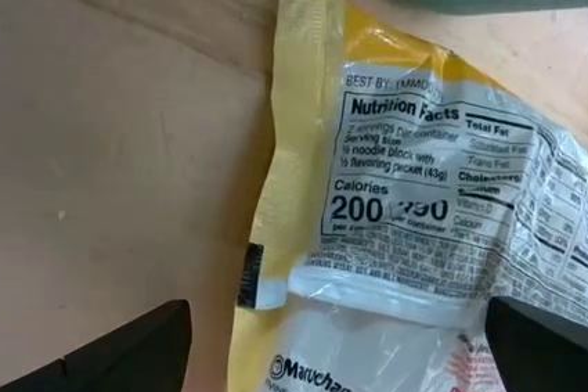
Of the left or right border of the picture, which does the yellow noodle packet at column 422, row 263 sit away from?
left

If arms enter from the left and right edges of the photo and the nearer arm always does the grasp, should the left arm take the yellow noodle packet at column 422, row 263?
no

